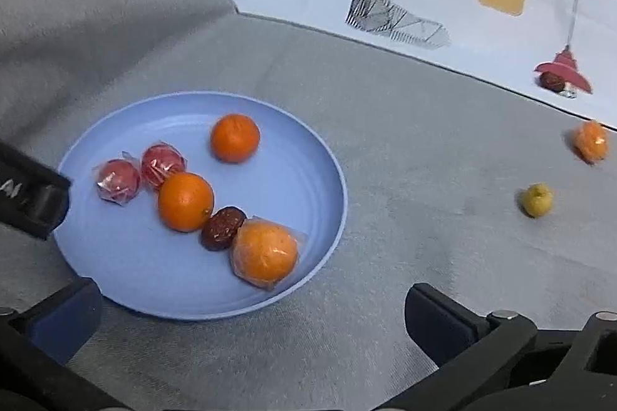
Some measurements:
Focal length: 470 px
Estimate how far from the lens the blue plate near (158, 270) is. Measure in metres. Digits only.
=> 0.286
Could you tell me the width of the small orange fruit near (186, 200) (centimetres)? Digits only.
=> 3.6
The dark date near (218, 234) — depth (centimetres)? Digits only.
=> 29.2
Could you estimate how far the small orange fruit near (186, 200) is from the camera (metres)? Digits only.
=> 0.291
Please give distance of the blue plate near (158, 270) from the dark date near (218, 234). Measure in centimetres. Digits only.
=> 4.4
